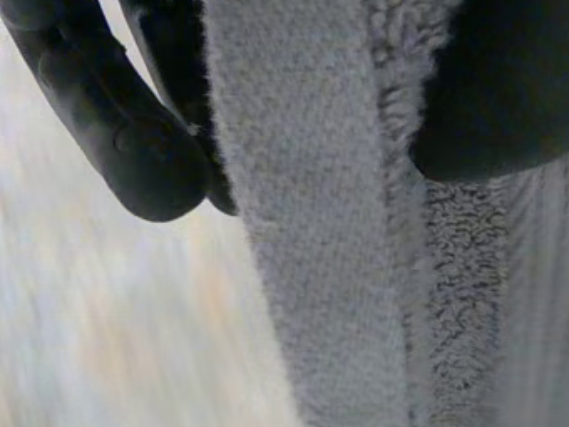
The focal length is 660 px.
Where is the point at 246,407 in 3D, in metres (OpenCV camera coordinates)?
(-0.031, 0.167, 0.569)

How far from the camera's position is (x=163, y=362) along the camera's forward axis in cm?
57.5

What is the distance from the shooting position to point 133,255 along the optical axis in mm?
594

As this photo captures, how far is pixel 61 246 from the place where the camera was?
0.594 m

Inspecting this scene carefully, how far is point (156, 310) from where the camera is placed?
1.916 feet

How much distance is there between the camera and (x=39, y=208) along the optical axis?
0.601 m

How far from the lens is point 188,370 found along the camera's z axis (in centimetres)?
57.4

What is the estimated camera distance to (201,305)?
586mm

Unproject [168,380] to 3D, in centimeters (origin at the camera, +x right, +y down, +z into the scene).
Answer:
(-9.8, 14.4, 57.2)

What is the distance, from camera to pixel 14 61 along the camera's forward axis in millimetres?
631

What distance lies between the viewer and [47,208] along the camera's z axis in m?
0.601
